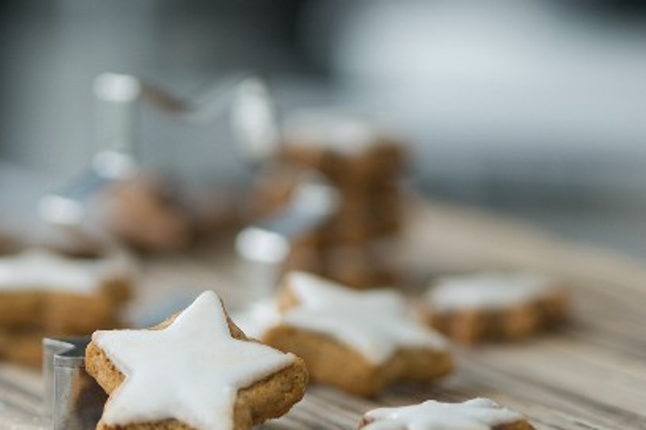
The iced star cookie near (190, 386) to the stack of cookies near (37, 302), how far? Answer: 9.9 centimetres
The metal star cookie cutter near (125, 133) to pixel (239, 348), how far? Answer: 14.2 centimetres
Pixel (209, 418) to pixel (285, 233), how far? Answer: 16.3 centimetres
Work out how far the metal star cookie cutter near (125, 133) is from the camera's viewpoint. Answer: 60.1 centimetres
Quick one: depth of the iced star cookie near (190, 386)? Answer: 46.0 centimetres
